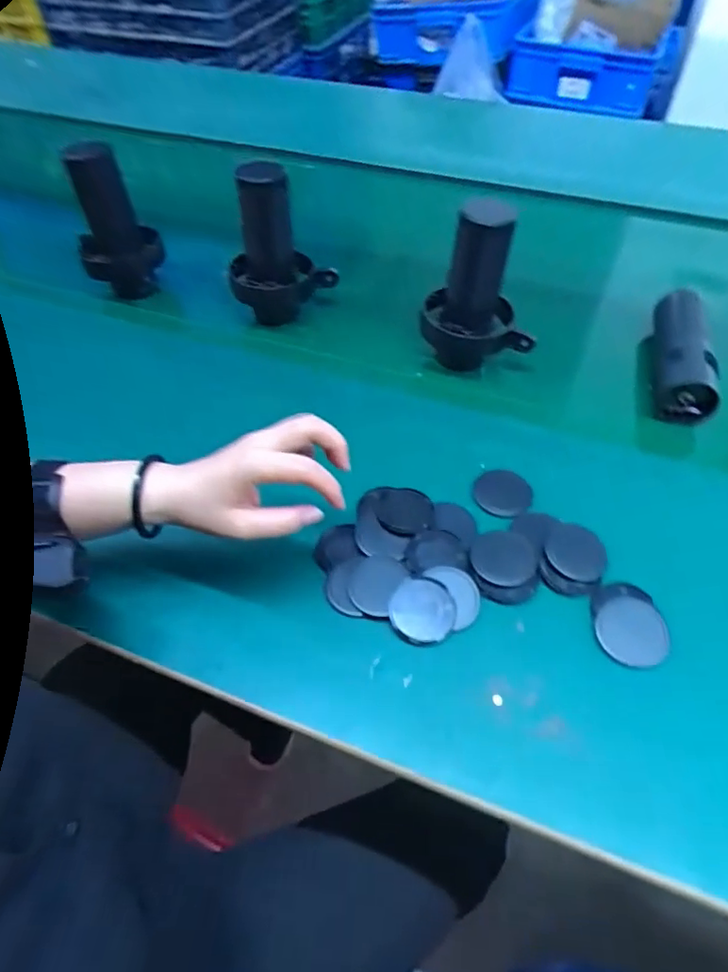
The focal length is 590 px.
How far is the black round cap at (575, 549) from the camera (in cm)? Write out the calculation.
Endpoints: (543, 554), (607, 554)
Actual size ≈ 5.1 cm
Size in pixels = 607 - 543 = 64 px
Depth = focal length × actual size / size in pixels = 590 × 5.1 / 64 = 47.0 cm
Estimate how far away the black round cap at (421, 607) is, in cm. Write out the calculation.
Endpoints: (421, 577), (421, 645)
Actual size ≈ 5.2 cm
Size in pixels = 645 - 577 = 68 px
Depth = focal length × actual size / size in pixels = 590 × 5.2 / 68 = 45.1 cm
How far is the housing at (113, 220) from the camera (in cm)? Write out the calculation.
Endpoints: (65, 148), (148, 297)
Actual size ≈ 20.1 cm
Size in pixels = √((148 - 65)² + (297 - 148)²) = 171 px
Depth = focal length × actual size / size in pixels = 590 × 20.1 / 171 = 69.4 cm
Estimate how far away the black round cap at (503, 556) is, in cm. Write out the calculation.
Endpoints: (469, 559), (537, 559)
Actual size ≈ 5.4 cm
Size in pixels = 537 - 469 = 68 px
Depth = focal length × actual size / size in pixels = 590 × 5.4 / 68 = 46.9 cm
